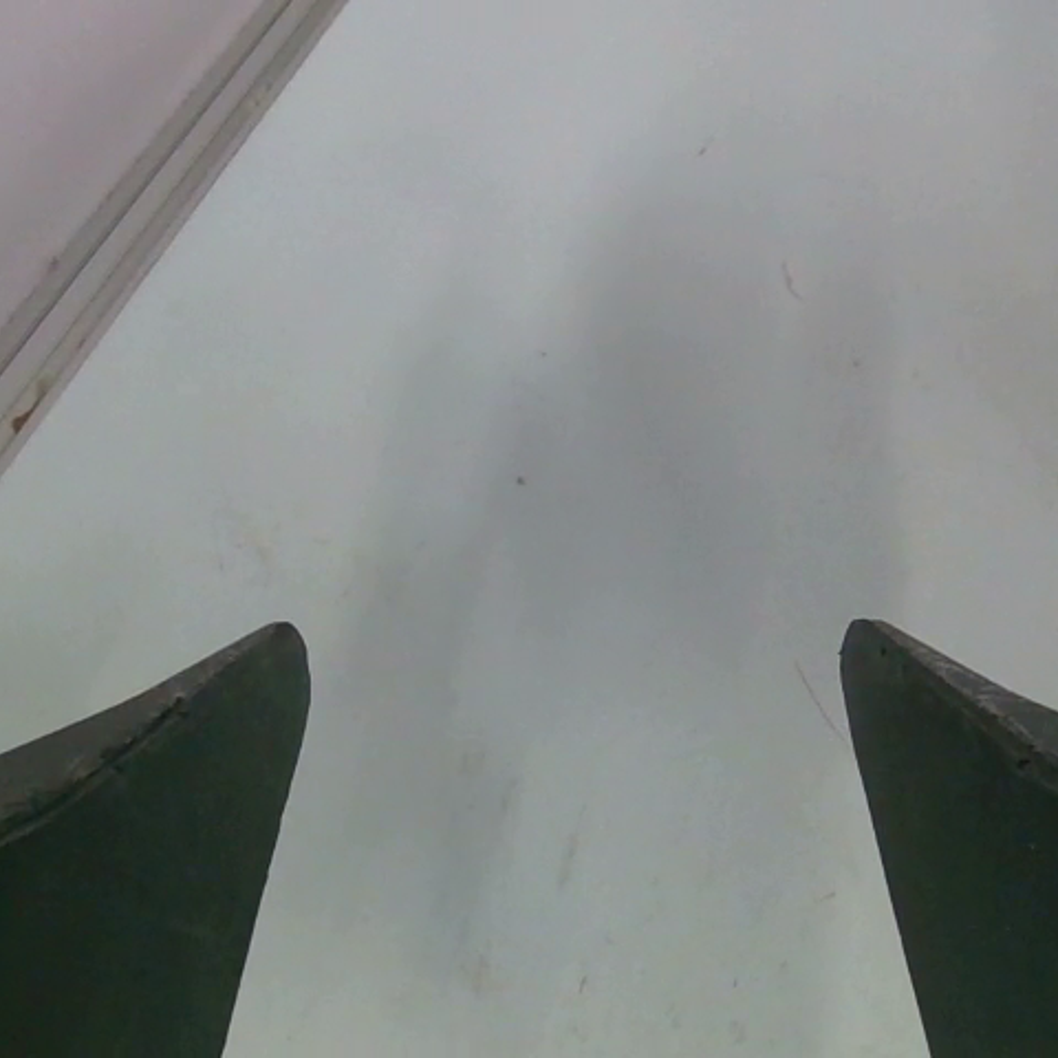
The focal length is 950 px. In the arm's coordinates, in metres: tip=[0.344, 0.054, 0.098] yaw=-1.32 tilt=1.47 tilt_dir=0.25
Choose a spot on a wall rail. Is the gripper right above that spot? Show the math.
Wall rail: at (38, 353)
Where the gripper would land: (561, 817)
Offset right in the picture: about -0.178 m
Offset up in the picture: about 0.159 m
Picture right, in the arm's axes = (cos(yaw), sin(yaw)) = (cos(-1.32), sin(-1.32)) = (0.248, -0.969)
Picture up, in the arm's axes = (-sin(yaw), cos(yaw)) = (0.969, 0.248)
Move = offset right * picture right + offset up * picture up = -0.178 * (0.248, -0.969) + 0.159 * (0.969, 0.248) = (0.110, 0.212) m
Goal = tip + move = (0.344, 0.054) + (0.110, 0.212) = (0.454, 0.266) m
Length of the move = sqrt(0.110^2 + 0.212^2) = 0.239 m
Lined up (within 0.02 m)? 0.239 >= 0.02, so no
